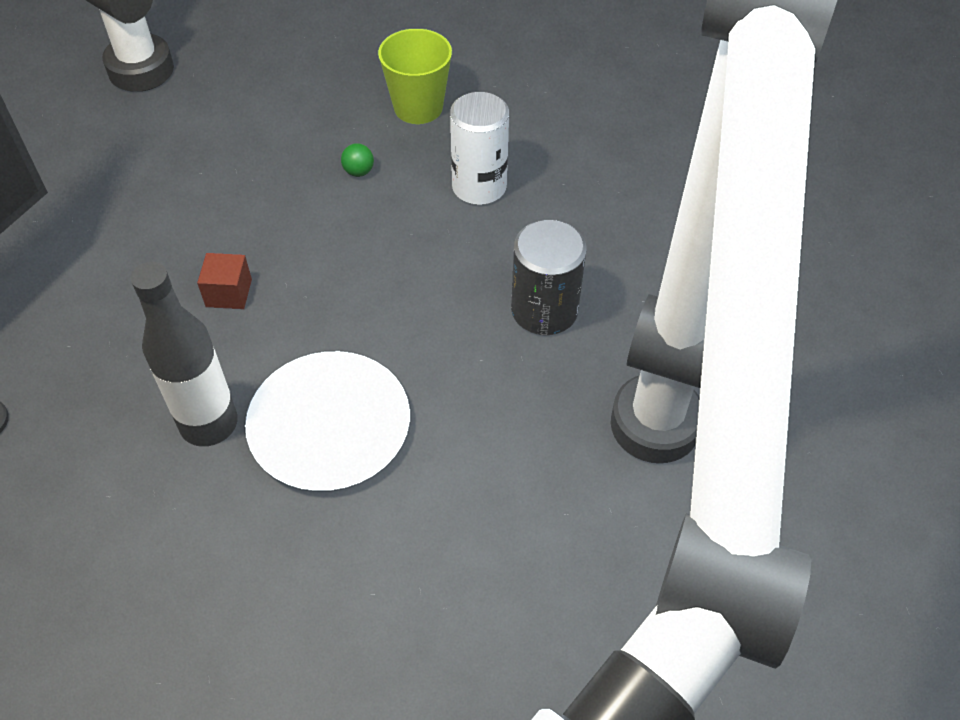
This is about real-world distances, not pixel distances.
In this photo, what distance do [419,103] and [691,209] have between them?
582mm

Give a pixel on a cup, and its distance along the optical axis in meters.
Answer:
(416, 57), 1.292 meters

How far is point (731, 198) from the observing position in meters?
0.613

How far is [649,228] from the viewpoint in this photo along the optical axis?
1.193 meters

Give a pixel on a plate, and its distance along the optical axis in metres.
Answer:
(327, 420), 1.033 metres

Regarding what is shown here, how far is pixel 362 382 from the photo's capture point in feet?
3.457

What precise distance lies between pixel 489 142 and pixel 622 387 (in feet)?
1.050

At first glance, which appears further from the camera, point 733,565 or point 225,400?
point 225,400

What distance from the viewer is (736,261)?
1.979ft

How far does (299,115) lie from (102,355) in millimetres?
417

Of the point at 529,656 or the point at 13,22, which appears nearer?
the point at 529,656

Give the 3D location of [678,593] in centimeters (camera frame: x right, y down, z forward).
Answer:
(11.3, 13.3, 57.7)

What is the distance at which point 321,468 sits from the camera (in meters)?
0.997

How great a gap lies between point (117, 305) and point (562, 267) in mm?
498

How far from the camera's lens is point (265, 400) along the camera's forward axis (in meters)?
1.035

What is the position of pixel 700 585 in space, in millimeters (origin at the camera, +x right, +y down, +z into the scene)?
(125, 128, 574)

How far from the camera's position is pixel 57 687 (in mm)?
879

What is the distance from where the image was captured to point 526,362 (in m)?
1.081

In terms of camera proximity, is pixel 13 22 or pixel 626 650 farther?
pixel 13 22
